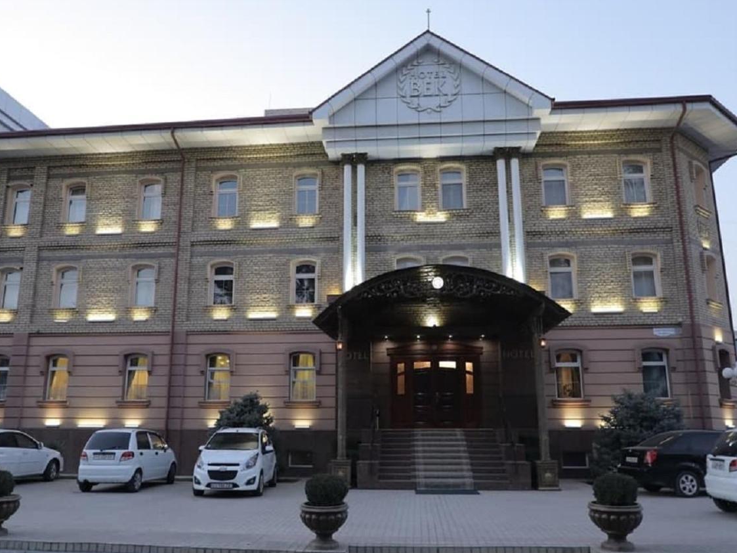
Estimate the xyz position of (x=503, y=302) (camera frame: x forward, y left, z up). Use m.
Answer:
(17.99, -3.75, -0.73)

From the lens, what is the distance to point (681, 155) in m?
21.6

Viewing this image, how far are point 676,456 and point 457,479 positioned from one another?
17.4 ft

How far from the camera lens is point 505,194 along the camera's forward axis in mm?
21077

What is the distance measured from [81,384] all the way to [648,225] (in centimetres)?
1969

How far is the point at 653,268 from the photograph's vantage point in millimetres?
20946

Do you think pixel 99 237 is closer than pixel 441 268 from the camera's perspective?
No

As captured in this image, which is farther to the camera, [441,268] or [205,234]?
[205,234]

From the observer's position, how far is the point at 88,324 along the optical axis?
72.1 feet

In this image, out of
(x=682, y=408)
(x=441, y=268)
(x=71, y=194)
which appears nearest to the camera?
(x=441, y=268)

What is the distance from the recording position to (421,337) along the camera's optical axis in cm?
2082

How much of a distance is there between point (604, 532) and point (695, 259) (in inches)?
559

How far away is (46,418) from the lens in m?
21.4

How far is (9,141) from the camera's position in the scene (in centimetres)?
2268

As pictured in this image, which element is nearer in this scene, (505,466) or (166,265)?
(505,466)

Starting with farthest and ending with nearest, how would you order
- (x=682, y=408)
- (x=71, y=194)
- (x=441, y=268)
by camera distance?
(x=71, y=194)
(x=682, y=408)
(x=441, y=268)

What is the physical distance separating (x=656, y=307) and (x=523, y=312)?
16.9 feet

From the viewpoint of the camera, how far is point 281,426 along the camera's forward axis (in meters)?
20.5

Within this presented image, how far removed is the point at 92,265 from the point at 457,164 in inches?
523

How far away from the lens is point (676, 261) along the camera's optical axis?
2070 cm

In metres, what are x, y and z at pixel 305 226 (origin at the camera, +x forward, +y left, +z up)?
(21.97, 2.17, 1.73)

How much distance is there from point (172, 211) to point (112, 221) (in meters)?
2.27

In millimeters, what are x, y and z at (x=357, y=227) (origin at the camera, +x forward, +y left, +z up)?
(21224, 353, 1620)
